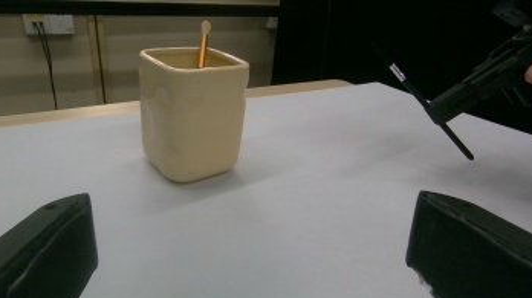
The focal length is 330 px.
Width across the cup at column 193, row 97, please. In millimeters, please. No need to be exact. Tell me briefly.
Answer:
The width across the cup at column 193, row 97 works out to 96 millimetres.
